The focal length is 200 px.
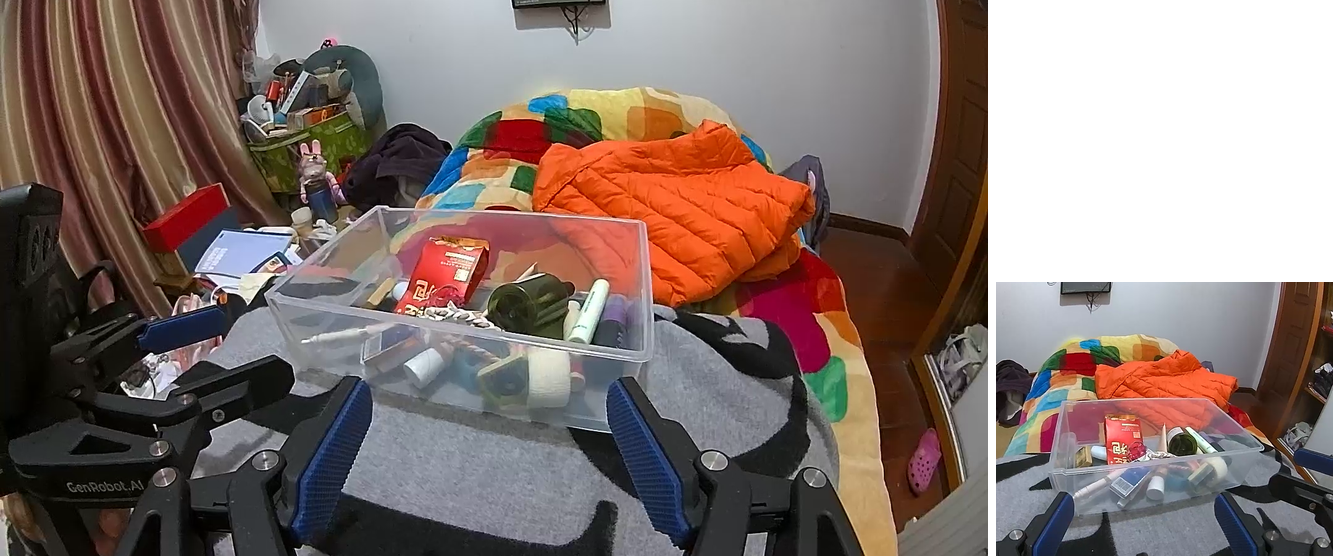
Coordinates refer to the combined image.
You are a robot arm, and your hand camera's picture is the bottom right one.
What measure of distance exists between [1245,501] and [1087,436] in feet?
0.869

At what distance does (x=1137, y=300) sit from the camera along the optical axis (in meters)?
1.489

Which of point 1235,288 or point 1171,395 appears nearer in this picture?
point 1171,395

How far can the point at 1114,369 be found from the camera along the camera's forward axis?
0.695 meters

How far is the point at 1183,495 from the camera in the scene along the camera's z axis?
0.743ft

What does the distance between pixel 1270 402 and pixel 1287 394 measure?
305 mm

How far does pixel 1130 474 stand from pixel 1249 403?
7.728ft

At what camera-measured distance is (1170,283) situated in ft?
4.857

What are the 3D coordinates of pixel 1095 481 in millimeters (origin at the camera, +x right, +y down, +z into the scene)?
(-63, 56, 166)

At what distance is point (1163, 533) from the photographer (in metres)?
0.187

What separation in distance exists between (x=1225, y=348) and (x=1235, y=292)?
0.673m

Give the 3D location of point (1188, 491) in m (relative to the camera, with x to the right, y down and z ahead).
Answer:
(0.030, 0.087, 0.227)

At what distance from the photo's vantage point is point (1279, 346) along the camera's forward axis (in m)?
1.971

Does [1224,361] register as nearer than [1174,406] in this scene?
No

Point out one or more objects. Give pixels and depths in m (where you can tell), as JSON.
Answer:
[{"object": "white pen", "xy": [1096, 487], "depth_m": 0.171}, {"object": "red packet", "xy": [1123, 439], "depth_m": 0.278}, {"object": "dark green bottle", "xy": [1182, 442], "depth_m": 0.273}, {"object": "small white-capped tube", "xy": [1156, 487], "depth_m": 0.201}, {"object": "clear bin", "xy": [1087, 507]}, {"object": "grey blanket", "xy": [1145, 542], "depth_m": 0.175}]

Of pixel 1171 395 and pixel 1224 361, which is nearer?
pixel 1171 395

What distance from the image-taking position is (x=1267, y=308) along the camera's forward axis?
6.260ft

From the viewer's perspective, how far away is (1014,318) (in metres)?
1.128
